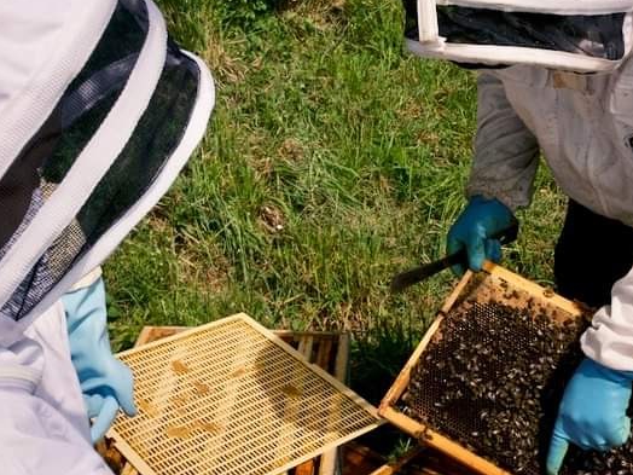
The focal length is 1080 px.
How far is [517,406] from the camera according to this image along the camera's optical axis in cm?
252

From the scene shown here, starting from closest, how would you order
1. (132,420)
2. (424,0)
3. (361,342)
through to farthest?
(424,0) → (132,420) → (361,342)

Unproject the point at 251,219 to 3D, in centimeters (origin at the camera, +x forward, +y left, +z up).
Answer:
(444, 26, 8)

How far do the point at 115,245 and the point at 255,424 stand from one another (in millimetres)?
1558

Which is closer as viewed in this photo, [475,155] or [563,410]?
[563,410]

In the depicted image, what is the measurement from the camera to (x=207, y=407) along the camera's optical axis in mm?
3077

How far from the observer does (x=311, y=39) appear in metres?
5.32

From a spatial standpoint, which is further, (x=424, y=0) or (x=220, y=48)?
(x=220, y=48)

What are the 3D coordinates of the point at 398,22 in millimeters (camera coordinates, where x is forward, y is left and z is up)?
(5347, -408, 1074)

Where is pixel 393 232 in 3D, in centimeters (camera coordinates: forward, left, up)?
(444, -32, 2)

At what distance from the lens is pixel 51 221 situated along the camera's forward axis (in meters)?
1.39

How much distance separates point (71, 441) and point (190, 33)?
3.73 m

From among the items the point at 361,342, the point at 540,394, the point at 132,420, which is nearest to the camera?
the point at 540,394

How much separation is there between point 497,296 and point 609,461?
546 millimetres

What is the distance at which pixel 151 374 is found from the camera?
126 inches

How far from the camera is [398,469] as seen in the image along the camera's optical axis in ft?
8.90

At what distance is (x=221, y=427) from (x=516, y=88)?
1.20 meters

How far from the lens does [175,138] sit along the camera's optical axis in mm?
1557

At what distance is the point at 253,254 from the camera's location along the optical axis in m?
4.37

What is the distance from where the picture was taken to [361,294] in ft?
13.7

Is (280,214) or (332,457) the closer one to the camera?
(332,457)

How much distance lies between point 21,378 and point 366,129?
3516 mm

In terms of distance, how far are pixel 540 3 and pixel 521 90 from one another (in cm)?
59
